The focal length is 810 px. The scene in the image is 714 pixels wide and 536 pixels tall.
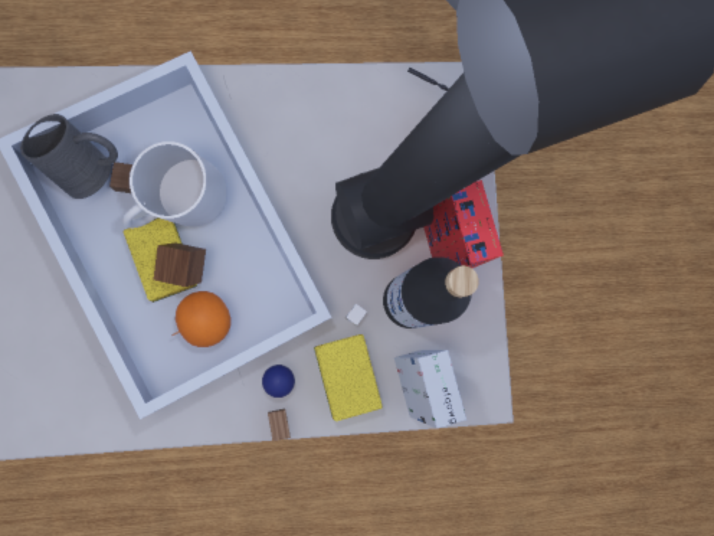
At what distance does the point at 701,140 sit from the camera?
2.061 m

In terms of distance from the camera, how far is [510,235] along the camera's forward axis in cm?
197.7

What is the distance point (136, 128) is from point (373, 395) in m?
0.472

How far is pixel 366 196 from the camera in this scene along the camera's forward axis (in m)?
0.919

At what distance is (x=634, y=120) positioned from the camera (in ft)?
6.711

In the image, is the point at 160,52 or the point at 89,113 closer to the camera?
the point at 89,113

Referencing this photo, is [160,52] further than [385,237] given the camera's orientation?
Yes

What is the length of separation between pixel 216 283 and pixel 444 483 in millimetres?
1035

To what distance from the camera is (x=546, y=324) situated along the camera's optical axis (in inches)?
77.29

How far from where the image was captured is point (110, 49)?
191.5 cm

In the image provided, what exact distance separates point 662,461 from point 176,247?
145.9 cm

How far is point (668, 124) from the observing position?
2055mm

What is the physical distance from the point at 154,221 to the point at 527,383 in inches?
46.41

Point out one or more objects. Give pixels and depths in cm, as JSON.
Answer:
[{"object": "bottle", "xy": [429, 293], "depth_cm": 87.2}, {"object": "box", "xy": [431, 388], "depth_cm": 91.2}, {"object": "block", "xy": [278, 424], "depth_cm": 103.8}, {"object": "cube", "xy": [179, 264], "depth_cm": 97.6}]

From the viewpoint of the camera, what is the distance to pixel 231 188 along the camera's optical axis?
108.4cm

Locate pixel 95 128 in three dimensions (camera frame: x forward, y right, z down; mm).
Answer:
(1072, -345, -183)

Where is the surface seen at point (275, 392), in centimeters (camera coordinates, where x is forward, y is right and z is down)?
(102.8, -10.3, 15.8)
